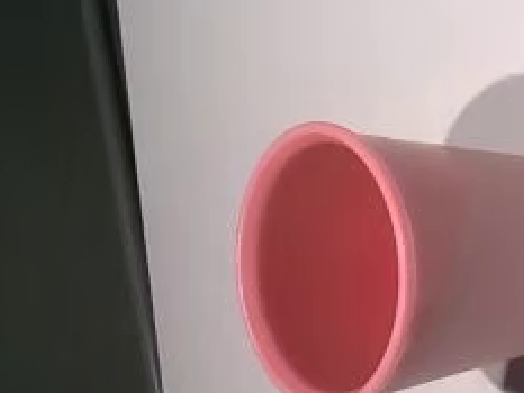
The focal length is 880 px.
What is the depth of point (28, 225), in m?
0.93
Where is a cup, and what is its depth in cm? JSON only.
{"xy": [367, 277], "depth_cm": 23.8}
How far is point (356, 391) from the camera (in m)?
0.19
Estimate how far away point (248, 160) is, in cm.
37.9
